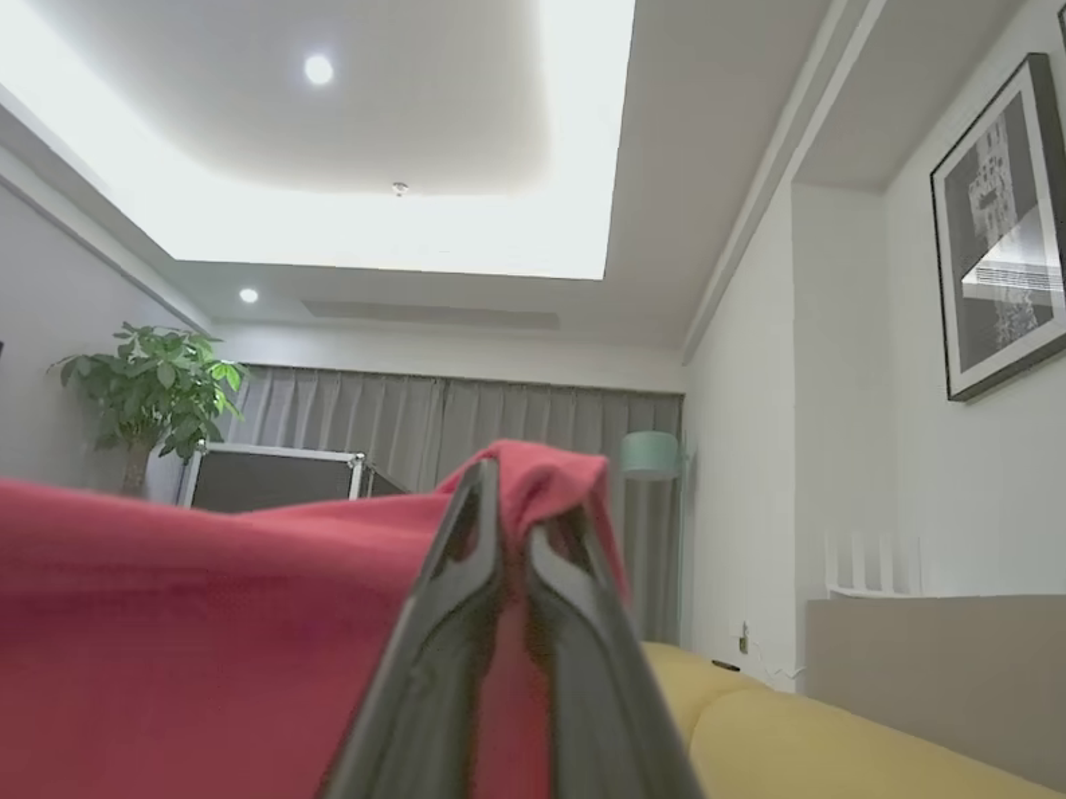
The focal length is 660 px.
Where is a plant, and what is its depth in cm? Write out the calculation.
Location: (153, 392)
Opposite edges: (98, 432), (222, 359)
Apparent size = √((222 - 98)² + (432 - 359)²) = 144 px
Real size ≈ 69.9 cm
Depth = focal length × real size / apparent size = 660 × 69.9 / 144 = 320.4 cm
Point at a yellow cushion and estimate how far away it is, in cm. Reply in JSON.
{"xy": [924, 763], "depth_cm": 74.1}
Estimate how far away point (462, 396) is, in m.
3.980
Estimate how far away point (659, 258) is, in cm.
297.0
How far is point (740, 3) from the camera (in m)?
1.702
